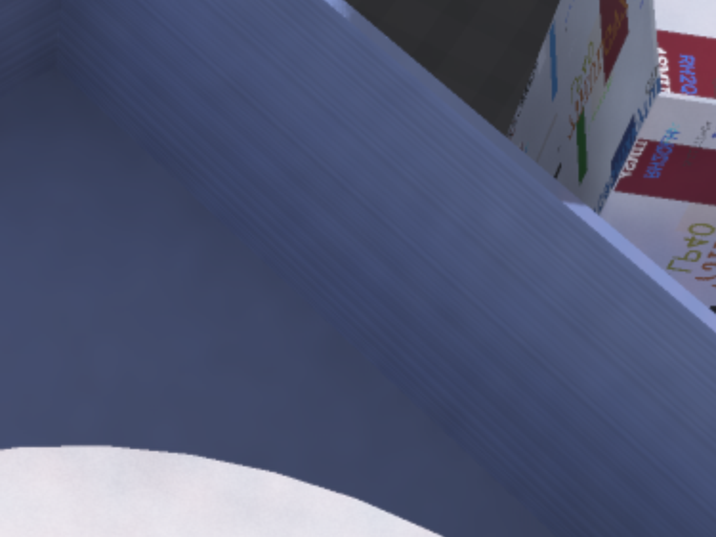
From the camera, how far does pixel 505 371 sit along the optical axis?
52.5 cm

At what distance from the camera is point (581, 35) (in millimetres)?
518

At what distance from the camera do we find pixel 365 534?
45.3cm

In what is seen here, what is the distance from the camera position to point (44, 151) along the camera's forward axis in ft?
1.957

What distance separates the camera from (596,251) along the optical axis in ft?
1.543

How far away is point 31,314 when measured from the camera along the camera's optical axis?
560mm

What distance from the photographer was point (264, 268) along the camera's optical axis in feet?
1.923

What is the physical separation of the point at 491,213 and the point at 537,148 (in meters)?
0.066

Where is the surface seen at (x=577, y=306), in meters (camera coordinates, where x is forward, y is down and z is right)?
(0.487, 0.010, 0.056)

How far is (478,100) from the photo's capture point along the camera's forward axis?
0.649 meters

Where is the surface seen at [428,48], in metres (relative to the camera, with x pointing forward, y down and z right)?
(0.658, -0.077, 0.025)

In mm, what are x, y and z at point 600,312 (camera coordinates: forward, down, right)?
(482, 11, 61)

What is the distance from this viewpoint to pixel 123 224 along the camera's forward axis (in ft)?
1.921
